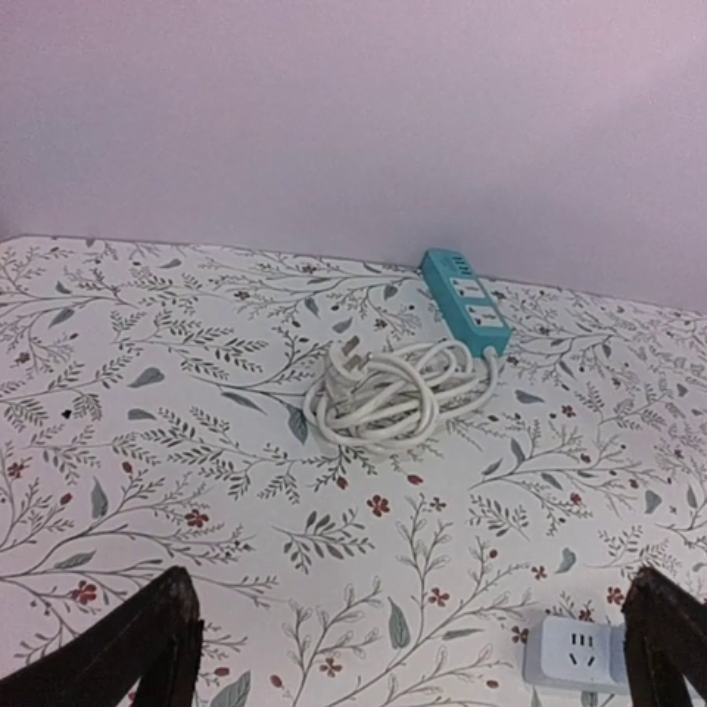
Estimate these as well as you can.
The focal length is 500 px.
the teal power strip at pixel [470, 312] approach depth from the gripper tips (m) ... 0.42
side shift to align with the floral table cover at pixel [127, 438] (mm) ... left by 206
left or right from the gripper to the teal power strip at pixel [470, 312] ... right
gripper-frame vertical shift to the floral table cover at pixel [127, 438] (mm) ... down by 110
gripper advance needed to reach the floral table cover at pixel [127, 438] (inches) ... 8
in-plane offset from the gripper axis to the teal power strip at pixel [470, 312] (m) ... right by 0.06 / down by 0.10
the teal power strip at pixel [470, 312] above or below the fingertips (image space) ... above
